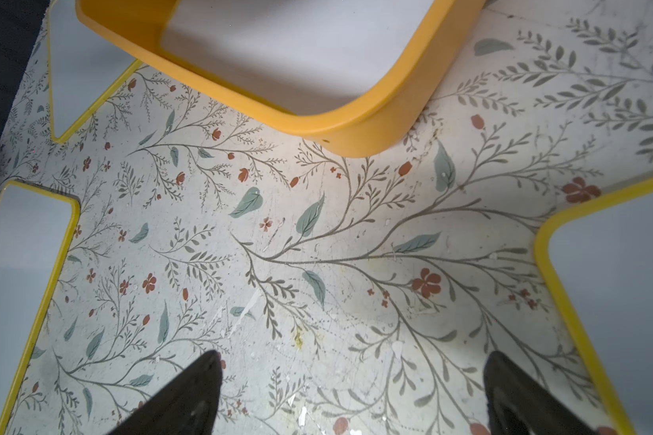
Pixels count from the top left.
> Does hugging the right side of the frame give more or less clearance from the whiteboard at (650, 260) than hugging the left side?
less
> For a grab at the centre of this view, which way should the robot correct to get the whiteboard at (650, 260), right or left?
right
